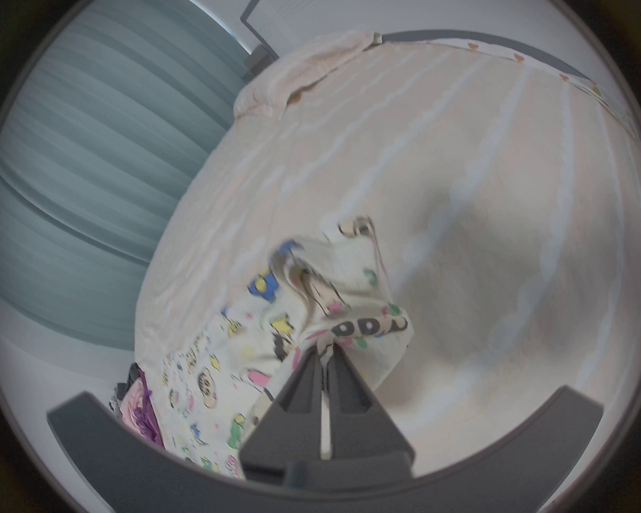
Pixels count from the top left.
Query: When you look at this photo, can you tell me which of the two, the spot at pixel (345,264) or the spot at pixel (336,145), is positioned farther away from the camera that took it?
Result: The spot at pixel (336,145), by depth.
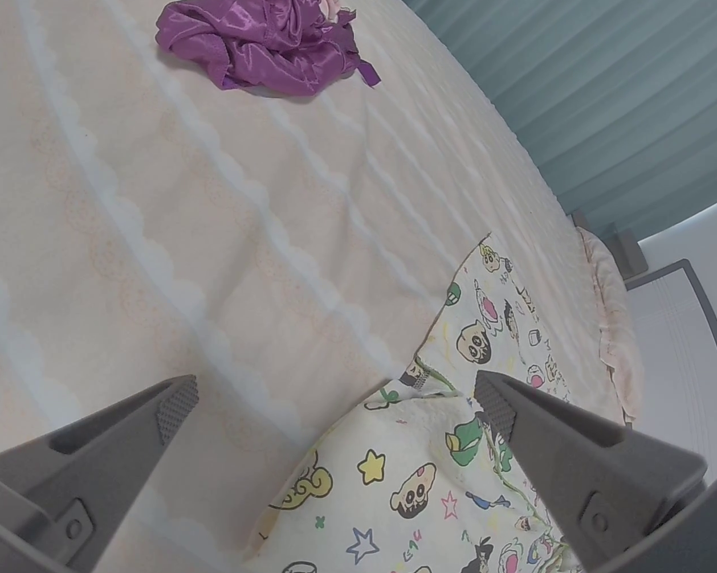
Query: When you look at this photo, can you tell me which of the two, the spot at pixel (316,102) or the spot at pixel (371,114), is positioned farther away from the camera that took it?
Result: The spot at pixel (371,114), by depth.
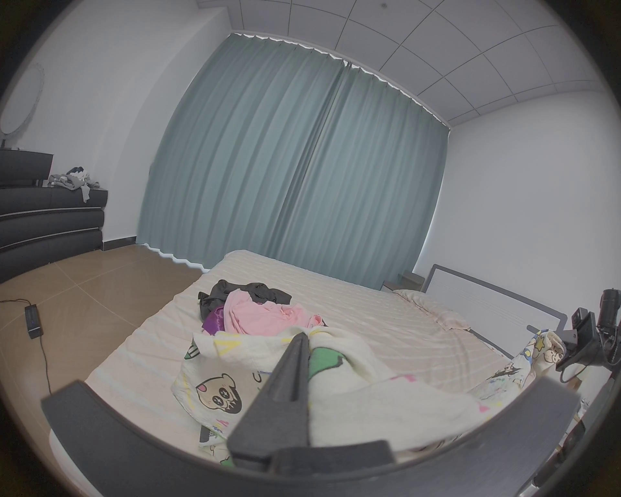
Query: When you look at this photo, can you tell me which of the two, the spot at pixel (289,229) or the spot at pixel (426,351), is positioned farther away from the camera that took it?
Result: The spot at pixel (289,229), by depth.
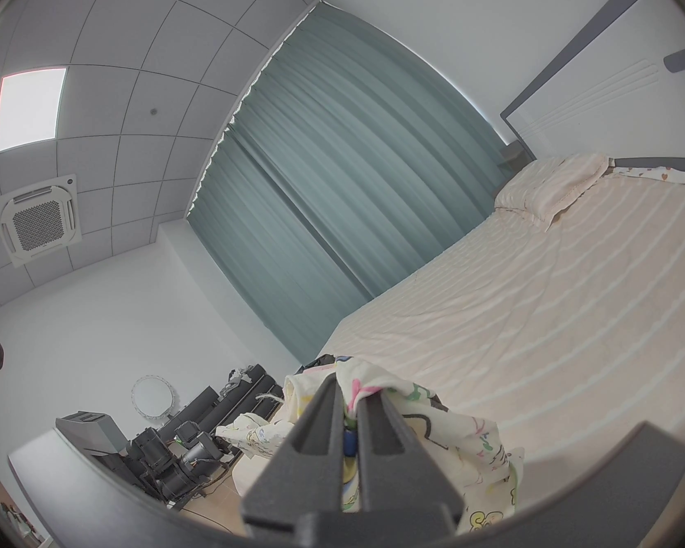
Query: When you look at this photo, can you tell me which of the two, the spot at pixel (393,88) or the spot at pixel (286,159), is positioned farther away from the camera that took it?
Result: The spot at pixel (286,159), by depth.
